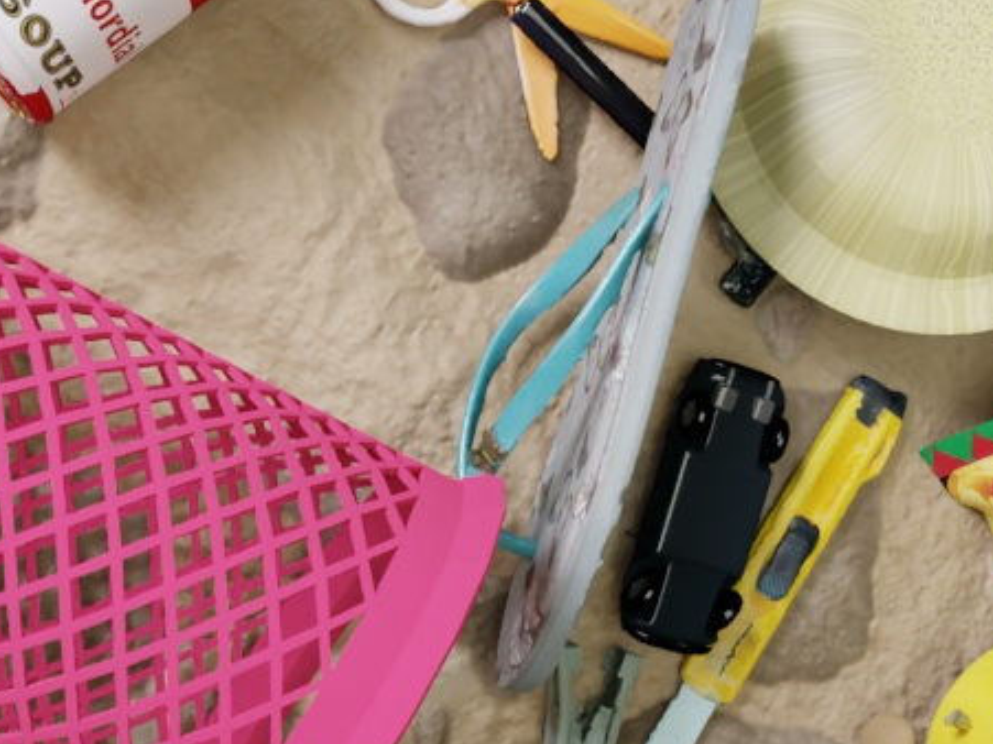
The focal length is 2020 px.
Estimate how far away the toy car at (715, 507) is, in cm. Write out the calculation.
Edges: (745, 365), (661, 649)
Physical span ≈ 11.3 cm
Span in pixels = sqrt((745 - 661)^2 + (649 - 365)^2) = 296 px
Distance from the camera = focal length * physical span / span in pixels = 2020 * 11.3 / 296 = 77.1 cm
